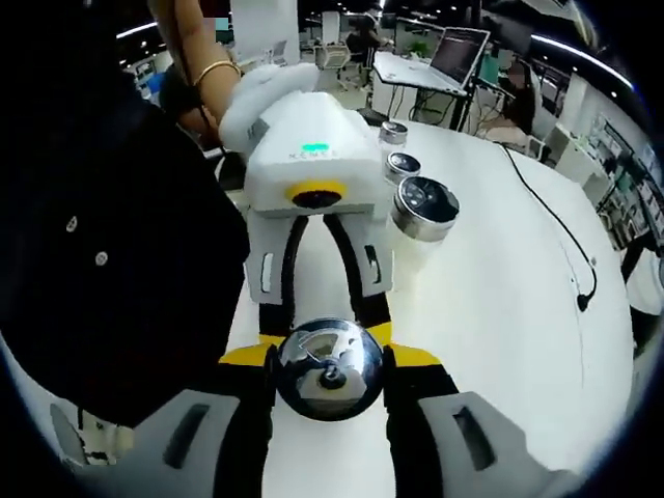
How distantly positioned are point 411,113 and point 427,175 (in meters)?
1.78

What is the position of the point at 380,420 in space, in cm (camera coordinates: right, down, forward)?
(5.0, 16.7, 16.0)

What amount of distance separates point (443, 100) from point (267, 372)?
262.0cm

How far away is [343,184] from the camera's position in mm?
85

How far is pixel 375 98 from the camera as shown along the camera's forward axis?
1.65 meters

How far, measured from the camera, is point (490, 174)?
37.9cm

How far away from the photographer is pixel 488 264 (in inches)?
9.99

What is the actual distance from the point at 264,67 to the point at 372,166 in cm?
7.3

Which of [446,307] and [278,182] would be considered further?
[446,307]

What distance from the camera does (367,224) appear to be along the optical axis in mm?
141

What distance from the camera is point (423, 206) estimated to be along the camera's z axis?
14.7 cm

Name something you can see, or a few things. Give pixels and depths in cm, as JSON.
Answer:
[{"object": "shiny metal cap", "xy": [330, 365], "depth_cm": 9.7}]

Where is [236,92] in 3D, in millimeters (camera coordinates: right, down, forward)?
(-45, -75, 78)

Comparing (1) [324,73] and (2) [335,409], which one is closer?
(2) [335,409]

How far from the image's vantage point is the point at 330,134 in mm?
77

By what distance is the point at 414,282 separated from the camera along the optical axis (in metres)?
0.24

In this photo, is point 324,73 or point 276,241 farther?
point 324,73

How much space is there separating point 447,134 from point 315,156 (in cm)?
59.3
